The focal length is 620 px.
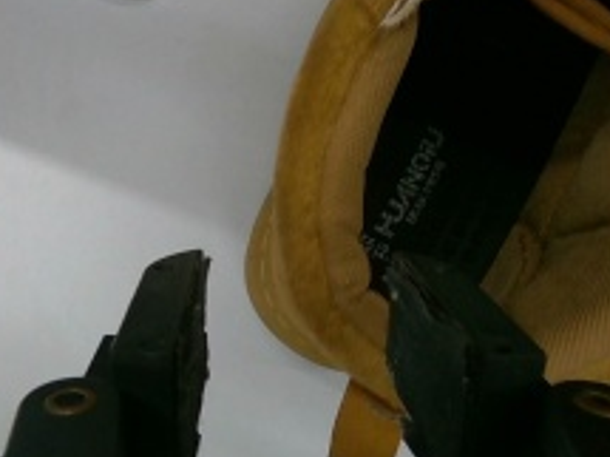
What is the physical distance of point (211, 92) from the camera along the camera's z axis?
0.261m

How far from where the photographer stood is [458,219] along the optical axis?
0.774 ft

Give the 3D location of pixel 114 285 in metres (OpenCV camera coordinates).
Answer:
(-0.084, 0.025, 0.264)

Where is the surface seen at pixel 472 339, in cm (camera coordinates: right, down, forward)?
(2.1, 1.4, 7.9)

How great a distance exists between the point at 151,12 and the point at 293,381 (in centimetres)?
17.0

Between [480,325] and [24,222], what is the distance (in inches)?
9.02

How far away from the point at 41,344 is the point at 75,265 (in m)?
0.040

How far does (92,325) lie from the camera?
26.5 centimetres

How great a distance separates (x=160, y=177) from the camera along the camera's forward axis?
262 mm

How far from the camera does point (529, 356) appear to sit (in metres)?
0.076

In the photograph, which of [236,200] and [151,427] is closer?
[151,427]

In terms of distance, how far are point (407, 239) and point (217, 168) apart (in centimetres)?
8.6

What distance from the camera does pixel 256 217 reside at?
0.255m

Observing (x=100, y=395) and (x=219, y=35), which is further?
(x=219, y=35)

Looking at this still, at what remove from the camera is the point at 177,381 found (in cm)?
7.4

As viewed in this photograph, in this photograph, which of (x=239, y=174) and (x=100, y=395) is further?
(x=239, y=174)

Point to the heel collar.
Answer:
(310, 273)

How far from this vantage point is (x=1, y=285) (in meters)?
0.260
